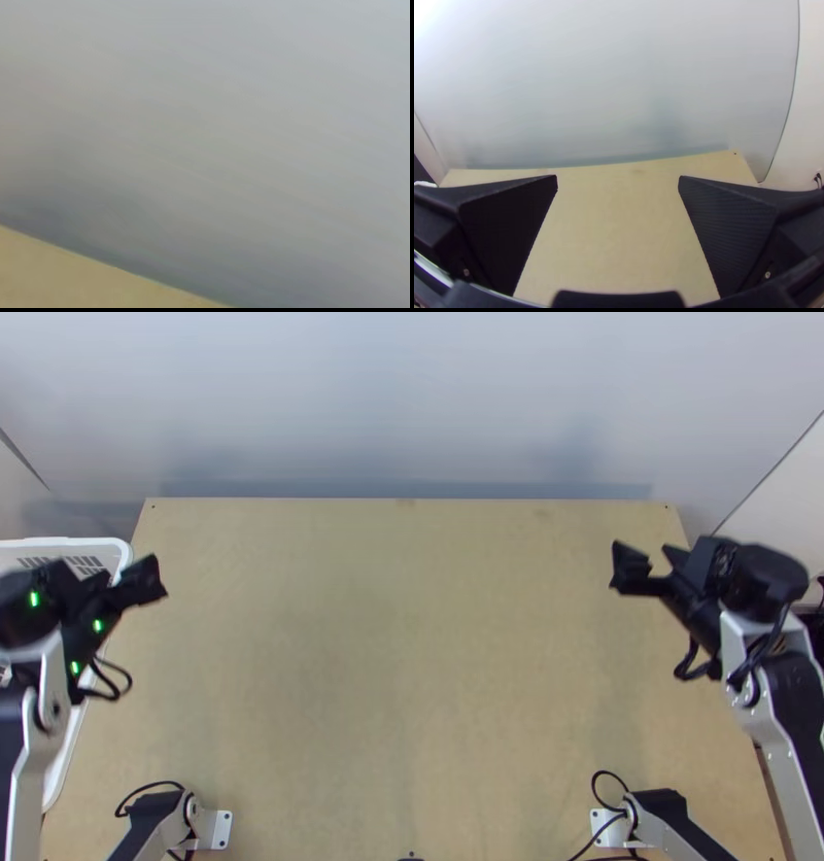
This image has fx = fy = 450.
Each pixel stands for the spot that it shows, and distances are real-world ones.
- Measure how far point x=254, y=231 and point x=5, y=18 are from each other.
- 477mm
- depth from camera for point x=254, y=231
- 668mm
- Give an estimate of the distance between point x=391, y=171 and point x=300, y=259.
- 198mm
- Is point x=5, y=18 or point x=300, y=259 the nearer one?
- point x=5, y=18
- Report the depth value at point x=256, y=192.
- 644mm
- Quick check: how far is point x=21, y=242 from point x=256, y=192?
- 331mm
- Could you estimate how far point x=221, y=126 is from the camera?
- 614mm
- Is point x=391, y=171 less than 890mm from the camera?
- yes
